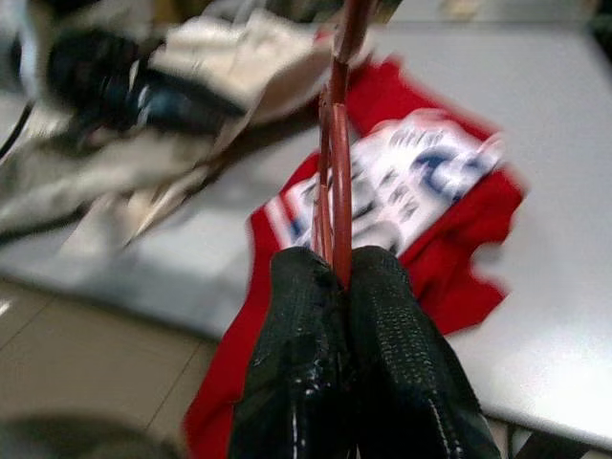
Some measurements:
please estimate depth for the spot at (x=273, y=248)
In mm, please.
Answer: 272 millimeters
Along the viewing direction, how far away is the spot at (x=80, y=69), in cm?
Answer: 23.6 centimeters
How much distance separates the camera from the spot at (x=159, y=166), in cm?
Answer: 35.8 centimeters
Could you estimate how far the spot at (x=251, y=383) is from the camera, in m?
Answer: 0.060 meters
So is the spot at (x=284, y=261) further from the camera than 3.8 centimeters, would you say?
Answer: yes
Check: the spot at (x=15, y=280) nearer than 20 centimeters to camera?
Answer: no
